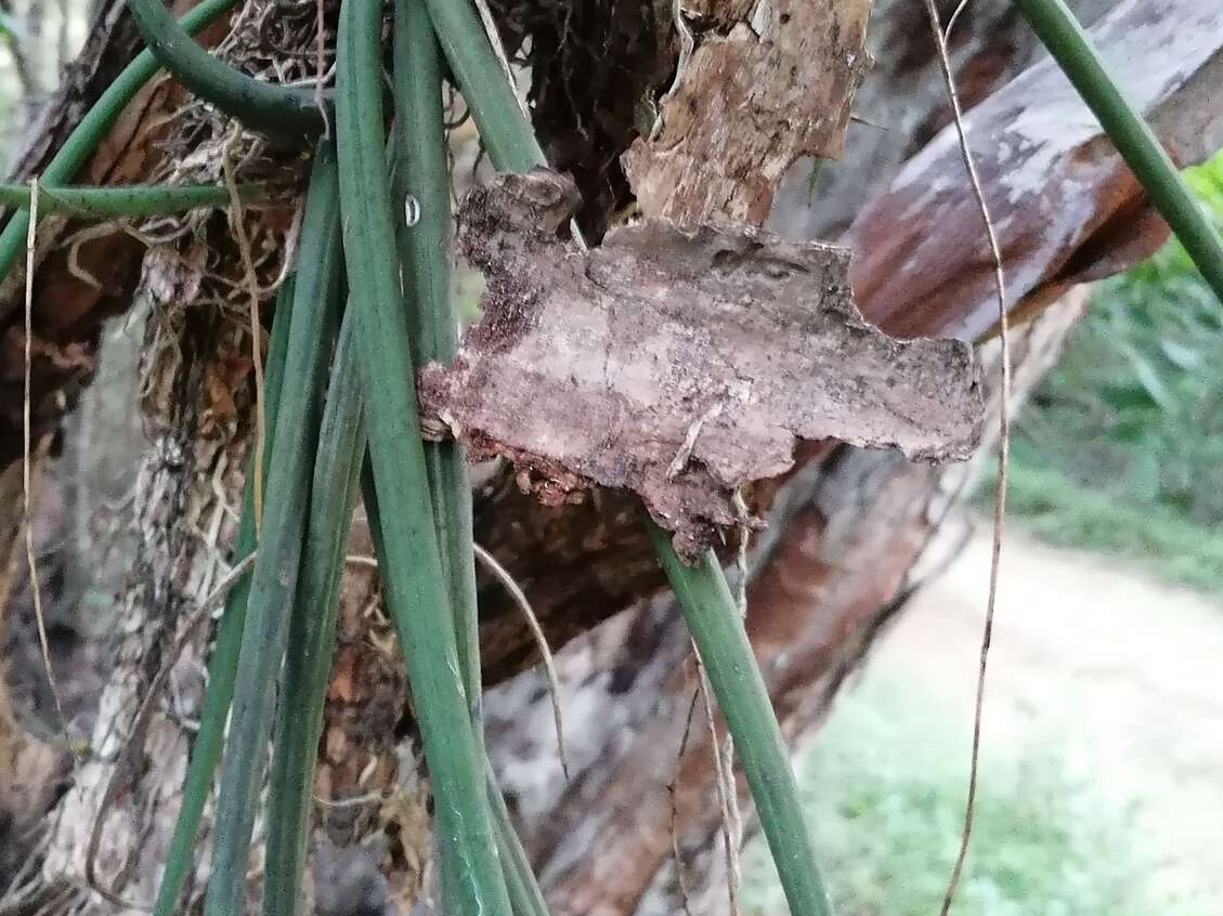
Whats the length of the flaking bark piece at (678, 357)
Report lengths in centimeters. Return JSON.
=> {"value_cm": 10.6}
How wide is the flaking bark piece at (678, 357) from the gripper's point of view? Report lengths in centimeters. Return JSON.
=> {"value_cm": 6.0}
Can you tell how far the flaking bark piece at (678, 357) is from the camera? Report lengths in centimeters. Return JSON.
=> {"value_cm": 32.0}
